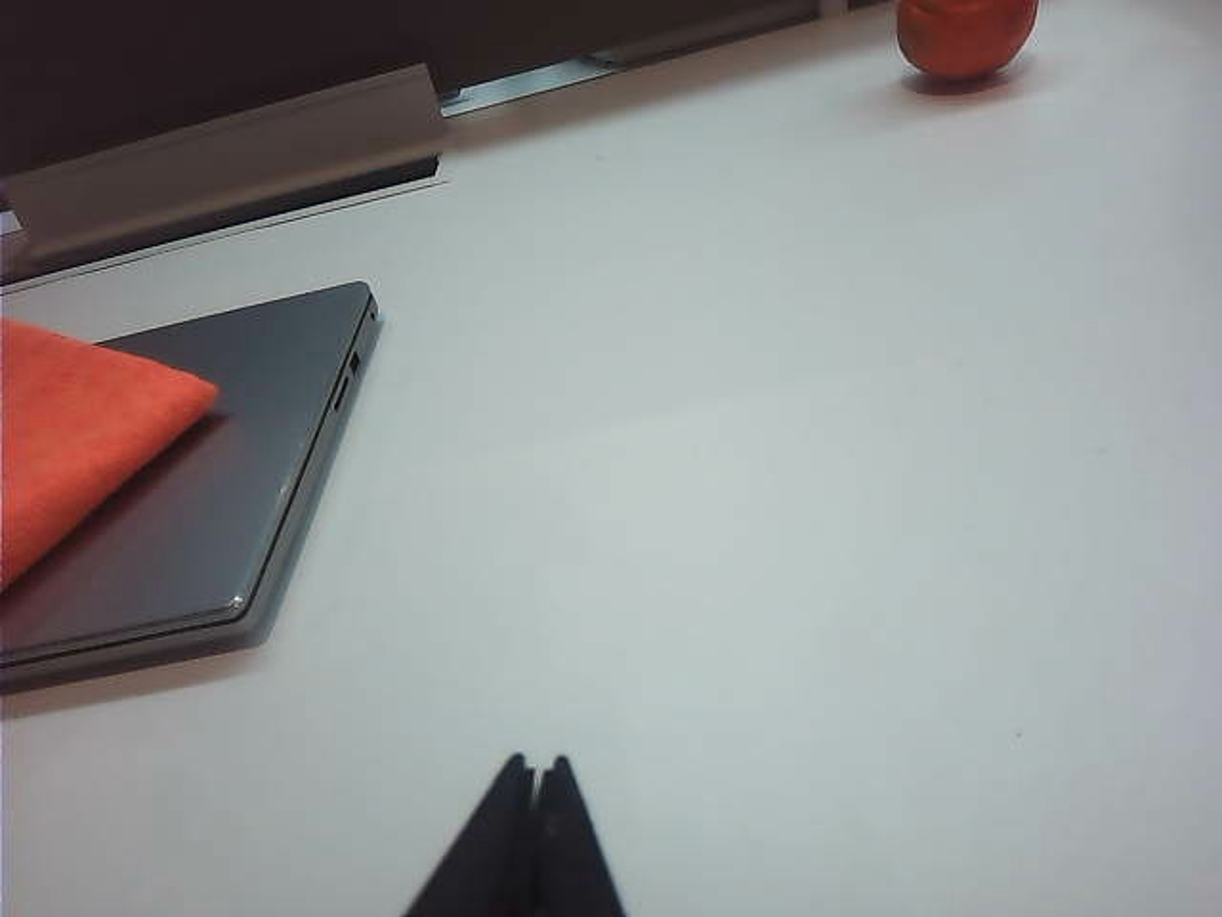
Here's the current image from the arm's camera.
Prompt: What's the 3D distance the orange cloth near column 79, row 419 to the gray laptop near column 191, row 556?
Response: 11.3 centimeters

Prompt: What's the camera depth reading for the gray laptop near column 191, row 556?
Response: 30.6 centimeters

